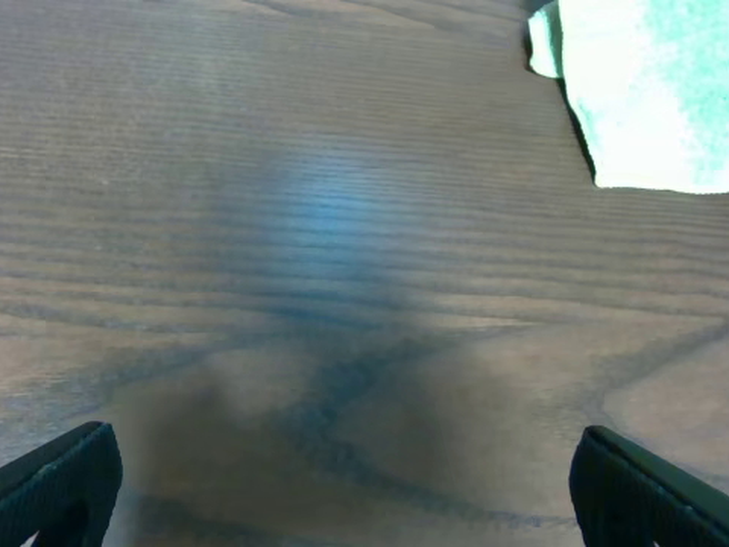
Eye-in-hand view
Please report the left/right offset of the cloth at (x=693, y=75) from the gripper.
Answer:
Best guess: 190 millimetres right.
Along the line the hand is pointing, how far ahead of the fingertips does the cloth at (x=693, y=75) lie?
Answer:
Around 213 millimetres to go.
